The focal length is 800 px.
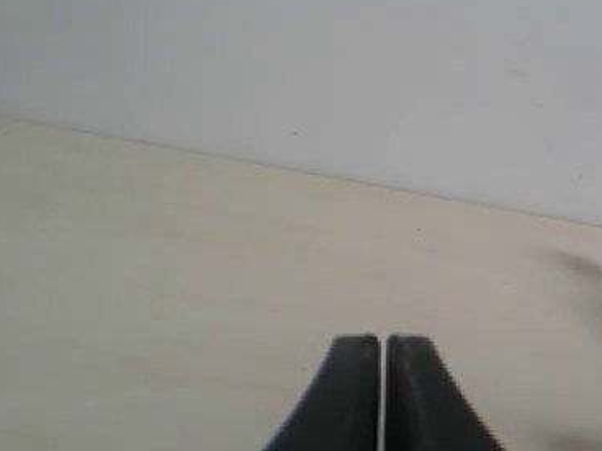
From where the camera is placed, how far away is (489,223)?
0.676m

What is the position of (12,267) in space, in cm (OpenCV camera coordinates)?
(-17.4, 2.5, 51.6)

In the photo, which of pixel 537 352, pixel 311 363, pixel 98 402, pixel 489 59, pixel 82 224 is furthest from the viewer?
pixel 489 59

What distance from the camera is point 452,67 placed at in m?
0.641

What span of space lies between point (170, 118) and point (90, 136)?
71 millimetres

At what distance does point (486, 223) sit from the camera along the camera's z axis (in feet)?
2.212

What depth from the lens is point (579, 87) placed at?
2.107 feet

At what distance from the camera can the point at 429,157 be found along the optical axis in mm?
685

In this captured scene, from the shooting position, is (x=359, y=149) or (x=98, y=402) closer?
(x=98, y=402)

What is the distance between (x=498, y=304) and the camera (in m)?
0.561

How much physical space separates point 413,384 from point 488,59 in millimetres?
575

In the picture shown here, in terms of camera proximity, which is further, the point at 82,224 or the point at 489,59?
the point at 489,59

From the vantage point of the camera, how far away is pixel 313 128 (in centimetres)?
67.9

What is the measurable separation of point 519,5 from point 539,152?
5.20 inches

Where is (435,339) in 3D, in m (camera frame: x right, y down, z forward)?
(0.086, 0.073, 0.513)

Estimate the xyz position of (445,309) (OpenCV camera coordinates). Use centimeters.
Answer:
(9.9, 5.8, 54.5)

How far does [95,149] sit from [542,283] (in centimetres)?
37.4

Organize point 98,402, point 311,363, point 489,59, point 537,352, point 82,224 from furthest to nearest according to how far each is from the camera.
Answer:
point 489,59 > point 82,224 > point 537,352 > point 311,363 > point 98,402

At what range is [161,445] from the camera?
404 millimetres

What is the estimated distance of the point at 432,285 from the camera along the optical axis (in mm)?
570

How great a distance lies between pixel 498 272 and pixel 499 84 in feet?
0.520

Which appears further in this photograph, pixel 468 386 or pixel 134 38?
pixel 134 38

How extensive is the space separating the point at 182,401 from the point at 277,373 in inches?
2.22
